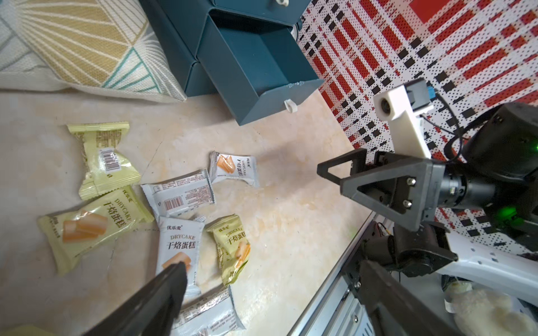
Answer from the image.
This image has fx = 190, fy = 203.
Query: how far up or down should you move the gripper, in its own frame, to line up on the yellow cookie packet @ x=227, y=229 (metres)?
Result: Down: 0.097 m
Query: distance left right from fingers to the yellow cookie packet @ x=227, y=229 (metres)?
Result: Left: 0.060 m
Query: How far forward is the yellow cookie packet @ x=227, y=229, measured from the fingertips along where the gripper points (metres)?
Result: Approximately 0.128 m
